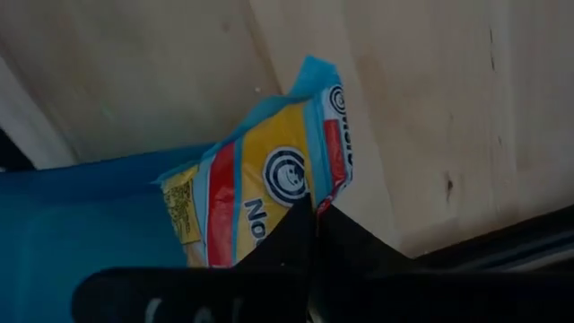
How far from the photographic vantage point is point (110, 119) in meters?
0.176

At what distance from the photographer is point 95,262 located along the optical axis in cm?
20.4

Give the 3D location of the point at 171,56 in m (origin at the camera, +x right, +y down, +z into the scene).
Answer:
(-0.068, -0.063, 0.167)

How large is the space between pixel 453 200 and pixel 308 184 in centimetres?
17.4

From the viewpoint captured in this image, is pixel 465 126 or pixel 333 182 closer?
pixel 333 182

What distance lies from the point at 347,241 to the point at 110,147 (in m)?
0.171

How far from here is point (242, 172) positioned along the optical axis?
10.7 centimetres

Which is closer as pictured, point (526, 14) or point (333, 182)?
point (333, 182)

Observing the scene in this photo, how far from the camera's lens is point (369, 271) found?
2.28 inches

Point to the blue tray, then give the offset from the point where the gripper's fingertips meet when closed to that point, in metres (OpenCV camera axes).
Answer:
[81, 234], offset (-0.154, 0.029, 0.089)

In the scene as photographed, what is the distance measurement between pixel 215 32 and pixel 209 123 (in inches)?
2.09

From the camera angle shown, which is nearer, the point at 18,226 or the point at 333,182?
the point at 333,182

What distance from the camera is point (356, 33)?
6.79 inches

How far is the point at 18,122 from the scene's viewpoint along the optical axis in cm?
17.1

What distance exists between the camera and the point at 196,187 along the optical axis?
119mm

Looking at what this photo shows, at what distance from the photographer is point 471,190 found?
0.727 ft

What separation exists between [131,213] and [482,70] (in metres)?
0.255

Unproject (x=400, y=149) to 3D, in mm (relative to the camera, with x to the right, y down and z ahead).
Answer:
(78, -11, 203)
